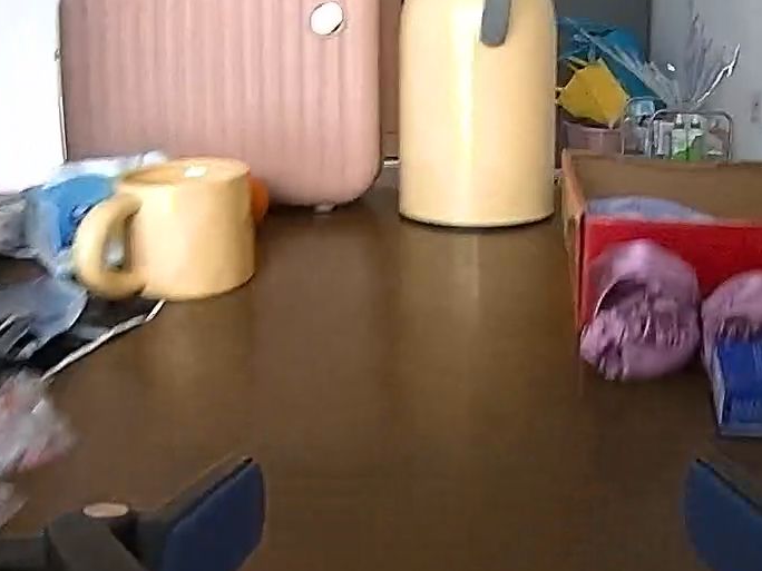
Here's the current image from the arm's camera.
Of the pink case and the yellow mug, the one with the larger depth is the pink case.
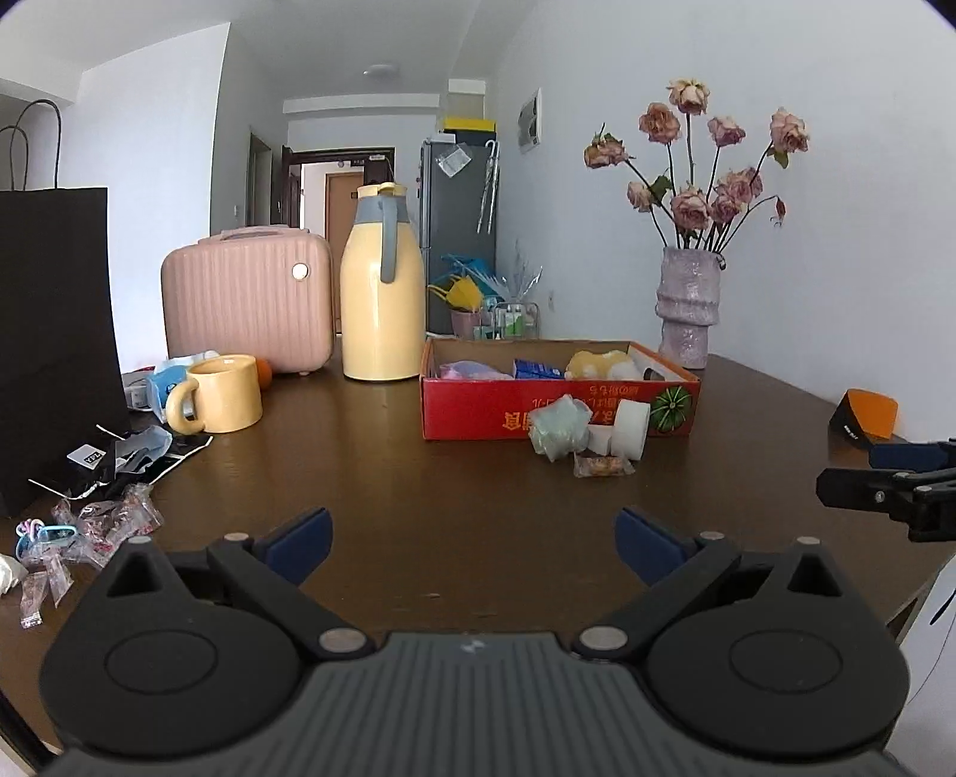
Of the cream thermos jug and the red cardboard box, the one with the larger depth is the cream thermos jug.
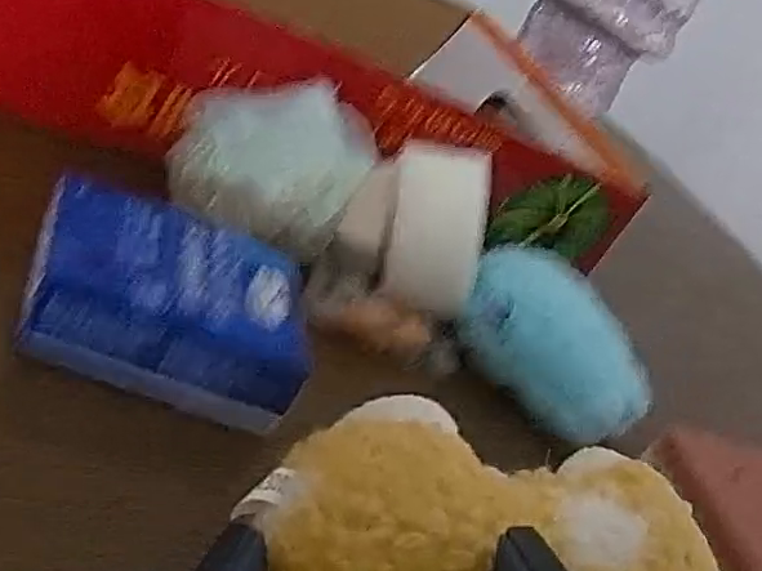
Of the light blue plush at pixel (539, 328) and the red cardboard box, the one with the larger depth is the light blue plush.
